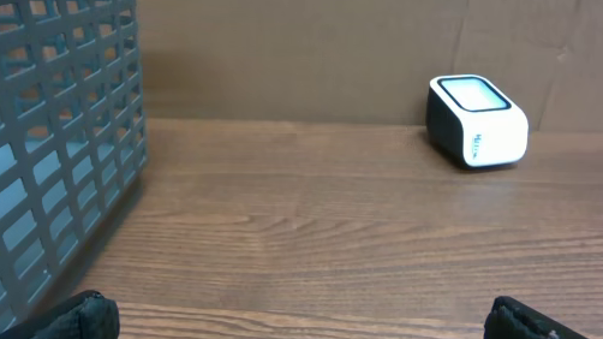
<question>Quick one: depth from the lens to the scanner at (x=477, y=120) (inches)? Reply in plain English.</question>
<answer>In this image, the depth of the scanner at (x=477, y=120) is roughly 18.2 in.</answer>
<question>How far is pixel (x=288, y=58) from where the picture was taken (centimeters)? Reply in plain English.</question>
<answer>Seen from the camera, pixel (x=288, y=58) lies at a depth of 58.6 cm.</answer>
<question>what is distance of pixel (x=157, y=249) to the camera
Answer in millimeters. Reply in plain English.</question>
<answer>From the viewpoint of this photo, pixel (x=157, y=249) is 359 mm away.</answer>
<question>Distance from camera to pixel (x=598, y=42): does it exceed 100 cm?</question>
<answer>nope</answer>
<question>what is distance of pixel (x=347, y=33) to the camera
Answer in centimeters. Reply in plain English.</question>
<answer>Pixel (x=347, y=33) sits 56.0 cm from the camera.</answer>
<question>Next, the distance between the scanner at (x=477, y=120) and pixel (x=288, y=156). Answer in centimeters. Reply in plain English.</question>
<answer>As the crow flies, the scanner at (x=477, y=120) to pixel (x=288, y=156) is 23.6 cm.</answer>
